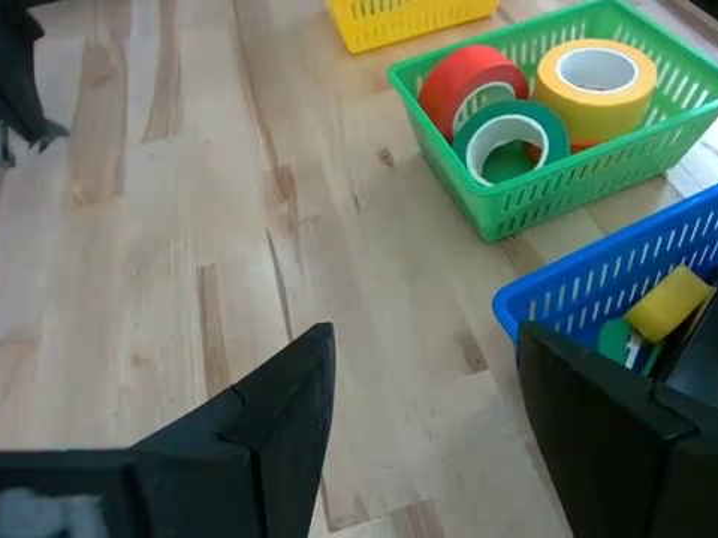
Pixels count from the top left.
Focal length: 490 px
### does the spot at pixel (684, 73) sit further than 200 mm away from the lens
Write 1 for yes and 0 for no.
1

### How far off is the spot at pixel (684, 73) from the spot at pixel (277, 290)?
approximately 250 mm

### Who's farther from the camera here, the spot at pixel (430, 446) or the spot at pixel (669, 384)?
the spot at pixel (430, 446)

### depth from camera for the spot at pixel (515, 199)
approximately 228 mm

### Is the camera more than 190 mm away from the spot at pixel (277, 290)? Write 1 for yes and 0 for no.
1

